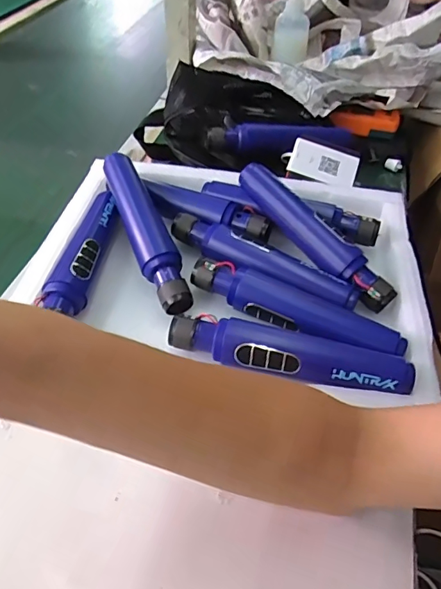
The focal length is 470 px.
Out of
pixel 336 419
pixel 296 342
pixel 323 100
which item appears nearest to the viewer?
pixel 336 419

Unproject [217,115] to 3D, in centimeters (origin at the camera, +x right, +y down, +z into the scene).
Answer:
(-0.4, -24.7, 64.5)

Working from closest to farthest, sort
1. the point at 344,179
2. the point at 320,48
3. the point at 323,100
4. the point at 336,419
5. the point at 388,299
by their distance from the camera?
the point at 336,419
the point at 388,299
the point at 344,179
the point at 323,100
the point at 320,48

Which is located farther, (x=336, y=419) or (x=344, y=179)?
(x=344, y=179)

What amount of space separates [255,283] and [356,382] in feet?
0.38

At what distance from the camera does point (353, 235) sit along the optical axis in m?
0.49

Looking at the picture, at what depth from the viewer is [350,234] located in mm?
492

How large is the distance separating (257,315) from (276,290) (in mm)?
29

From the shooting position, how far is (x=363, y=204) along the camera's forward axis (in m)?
0.53

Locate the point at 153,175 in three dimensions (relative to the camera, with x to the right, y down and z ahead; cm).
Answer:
(-7.7, -13.7, 54.0)

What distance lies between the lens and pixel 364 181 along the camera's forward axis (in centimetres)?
63.9

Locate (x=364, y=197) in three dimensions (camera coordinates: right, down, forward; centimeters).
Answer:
(16.1, -10.8, 52.9)

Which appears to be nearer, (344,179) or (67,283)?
(67,283)

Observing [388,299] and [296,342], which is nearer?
[296,342]

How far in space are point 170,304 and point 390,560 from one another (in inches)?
9.72

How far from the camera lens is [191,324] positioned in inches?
15.13

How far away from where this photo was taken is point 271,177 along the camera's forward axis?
47.2cm

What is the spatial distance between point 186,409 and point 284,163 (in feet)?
1.52

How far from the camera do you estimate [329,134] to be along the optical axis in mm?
630

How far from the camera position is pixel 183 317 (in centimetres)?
38.6

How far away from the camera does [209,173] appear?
0.53 metres

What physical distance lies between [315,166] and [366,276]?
0.19 m

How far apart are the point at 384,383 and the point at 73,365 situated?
0.820ft
